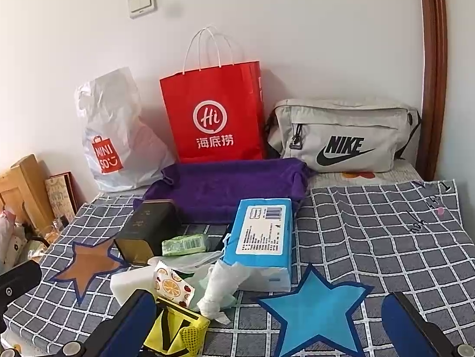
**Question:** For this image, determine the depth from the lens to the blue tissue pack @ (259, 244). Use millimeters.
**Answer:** Around 370 mm

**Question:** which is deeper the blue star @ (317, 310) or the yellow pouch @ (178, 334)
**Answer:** The blue star

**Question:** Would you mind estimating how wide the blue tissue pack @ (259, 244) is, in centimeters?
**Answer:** Around 9.2 cm

